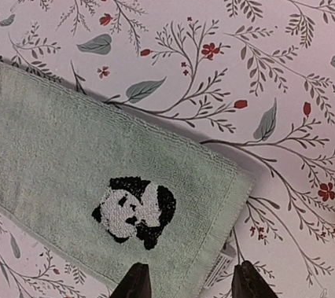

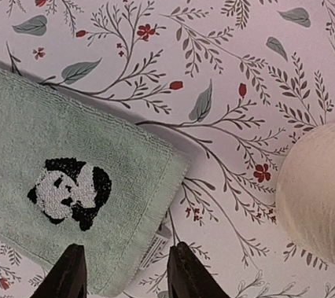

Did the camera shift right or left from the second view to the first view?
left
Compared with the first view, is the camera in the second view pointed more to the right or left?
right
